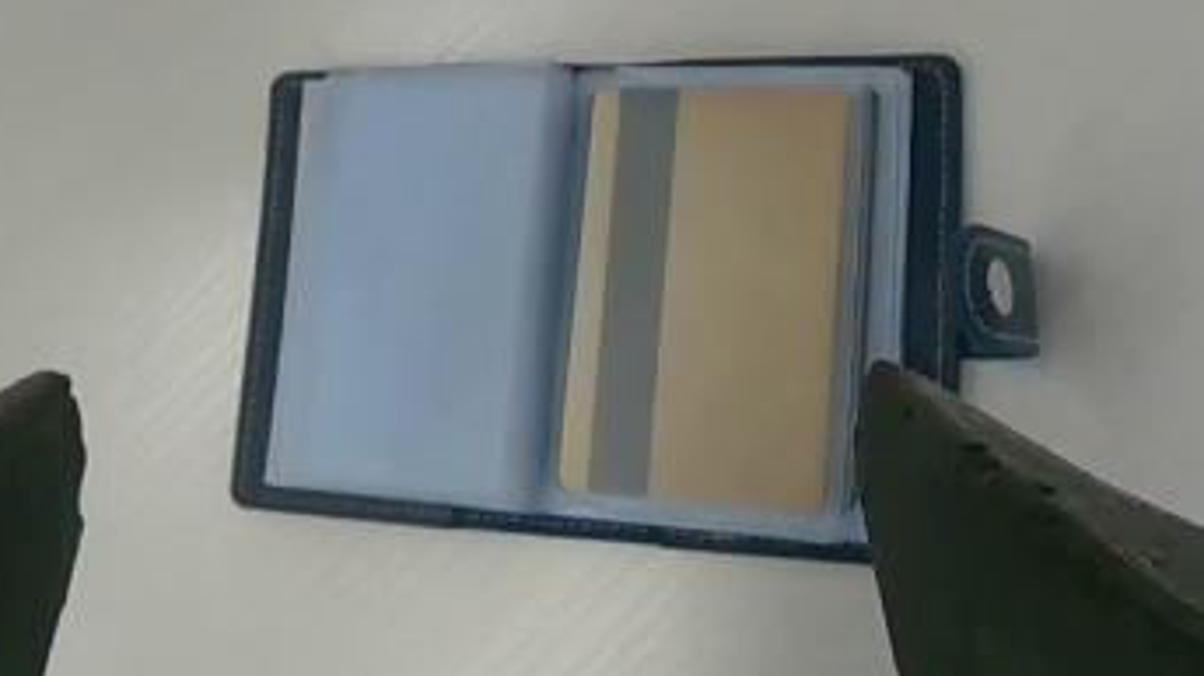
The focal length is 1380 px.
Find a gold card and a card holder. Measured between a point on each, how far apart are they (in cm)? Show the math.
Gold card: at (754, 295), depth ≈ 27.8 cm
Card holder: at (404, 278), depth ≈ 30.7 cm
Difference across the image ≈ 7.3 cm
Depth difference = 30.7 - 27.8 = 2.9 cm
Total distance = sqrt(difference across the image^2 + depth difference^2) = sqrt(7.3^2 + 2.9^2) = 7.9 cm
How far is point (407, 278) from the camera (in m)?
0.306
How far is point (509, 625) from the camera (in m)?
0.292
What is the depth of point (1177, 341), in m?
0.257
